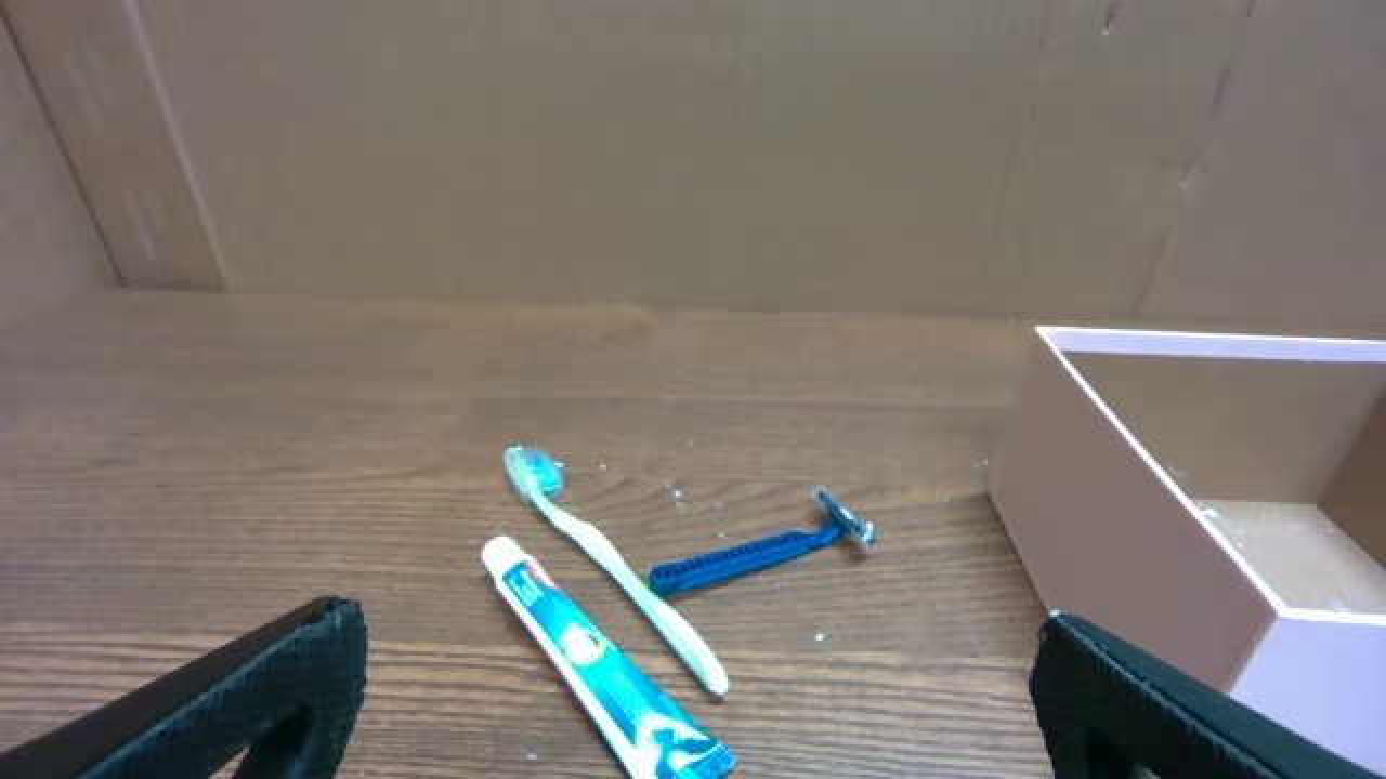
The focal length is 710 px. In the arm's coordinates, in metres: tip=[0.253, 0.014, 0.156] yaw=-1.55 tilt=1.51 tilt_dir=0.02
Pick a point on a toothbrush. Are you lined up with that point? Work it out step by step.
Toothbrush: pixel (535, 477)
Where the gripper would land if lowered vertically: below the image
Error right in the image ≈ -0.083 m
Error up in the image ≈ 0.243 m
Image right, in the arm's axes = (cos(yaw), sin(yaw)) = (cos(-1.55), sin(-1.55)) = (0.021, -1.000)
Image up, in the arm's axes = (-sin(yaw), cos(yaw)) = (1.000, 0.021)
Move = error right · image right + error up · image up = -0.083 · (0.021, -1.000) + 0.243 · (1.000, 0.021) = (0.241, 0.088) m
Goal = tip + move = (0.253, 0.014) + (0.241, 0.088) = (0.494, 0.102) m
Distance to move = √(0.241² + 0.088²) = 0.257 m
Lined up (within 0.02 m)? 0.257 ≥ 0.02, so no
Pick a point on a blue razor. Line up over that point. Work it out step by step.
Blue razor: pixel (700, 572)
Where the gripper would land if lowered vertically: below the image
Error right in the image ≈ 0.007 m
Error up in the image ≈ 0.175 m
Image right, in the arm's axes = (cos(yaw), sin(yaw)) = (cos(-1.55), sin(-1.55)) = (0.021, -1.000)
Image up, in the arm's axes = (-sin(yaw), cos(yaw)) = (1.000, 0.021)
Move = error right · image right + error up · image up = 0.007 · (0.021, -1.000) + 0.175 · (1.000, 0.021) = (0.175, -0.003) m
Goal = tip + move = (0.253, 0.014) + (0.175, -0.003) = (0.428, 0.011) m
Distance to move = √(0.175² + (-0.003)²) = 0.175 m
Lined up before moving (within 0.02 m)? 0.175 ≥ 0.02, so no
